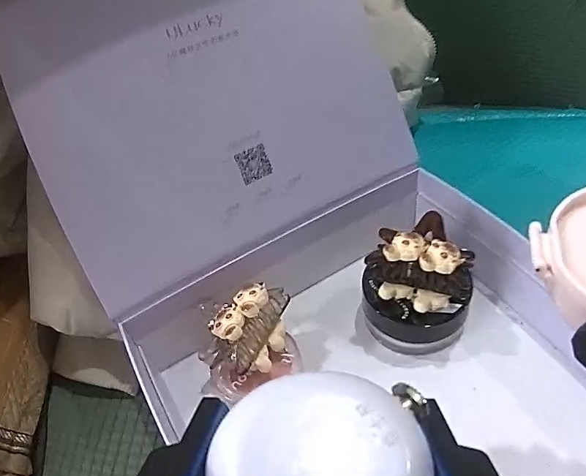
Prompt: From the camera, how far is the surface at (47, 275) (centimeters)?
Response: Its depth is about 23.9 cm.

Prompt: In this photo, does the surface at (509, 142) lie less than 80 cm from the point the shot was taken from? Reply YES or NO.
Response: YES

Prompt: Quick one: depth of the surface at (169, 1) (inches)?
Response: It's 8.9 in away.

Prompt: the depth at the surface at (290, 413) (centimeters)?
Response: The surface at (290, 413) sits about 9.2 cm away.

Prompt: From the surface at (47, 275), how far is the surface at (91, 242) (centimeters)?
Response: Just about 4.4 cm.

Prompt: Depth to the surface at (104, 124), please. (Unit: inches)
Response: About 8.7 in from the camera.

